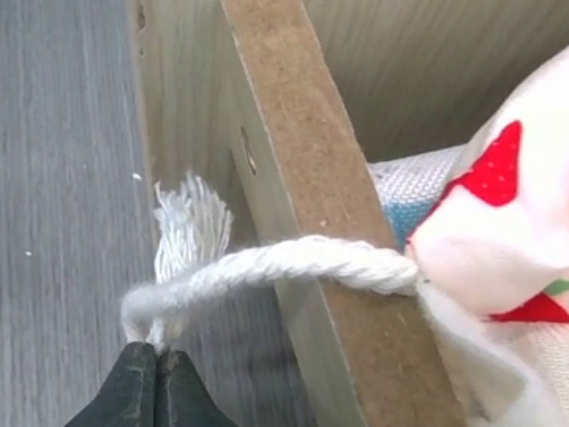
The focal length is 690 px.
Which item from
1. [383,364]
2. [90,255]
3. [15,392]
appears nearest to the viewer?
[383,364]

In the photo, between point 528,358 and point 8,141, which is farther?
point 8,141

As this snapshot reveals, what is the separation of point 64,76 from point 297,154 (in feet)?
0.57

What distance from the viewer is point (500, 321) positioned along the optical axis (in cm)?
9.9

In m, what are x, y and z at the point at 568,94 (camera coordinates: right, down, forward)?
(0.039, -0.016, 0.106)

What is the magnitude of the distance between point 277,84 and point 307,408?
0.13 metres

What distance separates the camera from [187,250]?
139 mm

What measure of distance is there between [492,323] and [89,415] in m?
0.06

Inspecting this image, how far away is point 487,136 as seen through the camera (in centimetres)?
10.7

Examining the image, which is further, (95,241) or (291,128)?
(95,241)

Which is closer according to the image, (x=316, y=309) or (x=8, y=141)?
(x=316, y=309)

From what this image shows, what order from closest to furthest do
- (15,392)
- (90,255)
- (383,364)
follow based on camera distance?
(383,364) < (15,392) < (90,255)

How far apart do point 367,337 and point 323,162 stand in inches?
1.02

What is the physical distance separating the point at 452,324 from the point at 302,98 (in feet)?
0.13

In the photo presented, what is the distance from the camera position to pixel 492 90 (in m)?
0.16

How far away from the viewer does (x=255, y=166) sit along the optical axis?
0.12 metres

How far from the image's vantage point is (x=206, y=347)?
0.21 meters

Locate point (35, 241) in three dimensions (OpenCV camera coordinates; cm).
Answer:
(-8.3, 0.9, 22.0)

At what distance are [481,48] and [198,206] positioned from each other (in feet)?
0.21

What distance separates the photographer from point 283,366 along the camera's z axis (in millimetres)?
213

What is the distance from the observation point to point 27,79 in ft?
0.81

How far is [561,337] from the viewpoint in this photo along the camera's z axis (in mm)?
98

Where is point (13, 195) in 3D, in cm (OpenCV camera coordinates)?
(-9.3, -0.7, 22.6)
